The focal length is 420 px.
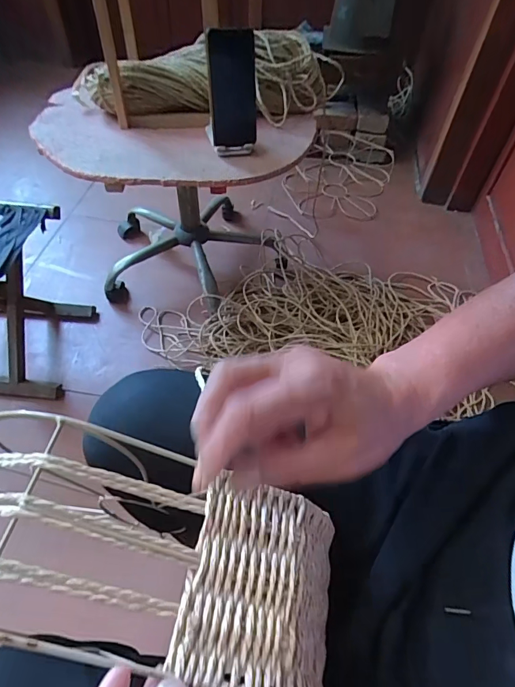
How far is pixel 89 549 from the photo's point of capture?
456 mm

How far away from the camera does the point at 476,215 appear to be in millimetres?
1298

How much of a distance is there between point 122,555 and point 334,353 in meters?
0.56

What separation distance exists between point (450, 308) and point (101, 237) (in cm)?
95.5

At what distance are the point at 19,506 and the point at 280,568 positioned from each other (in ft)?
0.52

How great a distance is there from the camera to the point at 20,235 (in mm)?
732

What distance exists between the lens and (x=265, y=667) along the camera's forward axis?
0.23m

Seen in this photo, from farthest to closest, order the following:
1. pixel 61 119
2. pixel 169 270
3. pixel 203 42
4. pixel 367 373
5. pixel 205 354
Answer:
pixel 169 270
pixel 205 354
pixel 61 119
pixel 203 42
pixel 367 373

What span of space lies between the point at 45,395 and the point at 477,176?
1.44 m

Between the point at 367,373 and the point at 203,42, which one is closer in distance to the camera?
the point at 367,373

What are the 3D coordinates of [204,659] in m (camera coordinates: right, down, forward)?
(-0.029, 0.170, 0.225)

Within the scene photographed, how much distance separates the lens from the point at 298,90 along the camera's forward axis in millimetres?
785

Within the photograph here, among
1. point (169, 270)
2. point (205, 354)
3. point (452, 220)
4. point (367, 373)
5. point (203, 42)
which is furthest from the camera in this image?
point (452, 220)

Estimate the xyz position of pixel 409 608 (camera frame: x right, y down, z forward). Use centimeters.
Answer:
(10.9, 18.9, 29.8)

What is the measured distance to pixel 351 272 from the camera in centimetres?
113.1

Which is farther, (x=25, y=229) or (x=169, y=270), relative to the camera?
(x=169, y=270)

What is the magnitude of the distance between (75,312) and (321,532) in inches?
33.68

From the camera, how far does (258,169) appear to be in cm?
69.7

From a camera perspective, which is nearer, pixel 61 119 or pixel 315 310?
pixel 61 119

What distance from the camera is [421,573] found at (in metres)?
0.30

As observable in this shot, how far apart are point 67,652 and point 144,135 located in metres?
0.74

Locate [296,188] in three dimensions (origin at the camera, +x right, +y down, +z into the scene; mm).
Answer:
(127, -499, 1342)

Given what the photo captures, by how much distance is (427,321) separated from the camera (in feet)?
3.42
